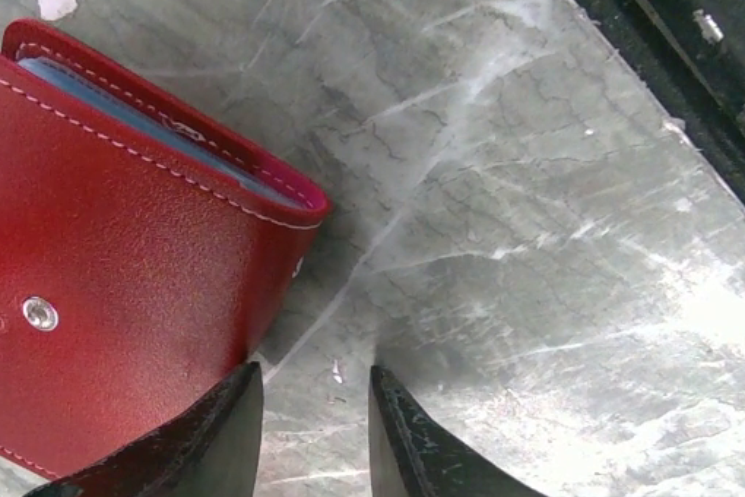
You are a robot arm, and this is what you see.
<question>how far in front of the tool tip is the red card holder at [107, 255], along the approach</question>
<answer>1.1 cm</answer>
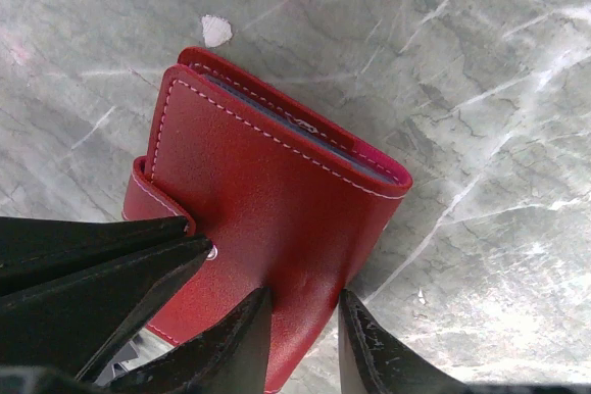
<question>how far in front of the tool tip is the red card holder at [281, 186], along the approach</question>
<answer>1.1 cm</answer>
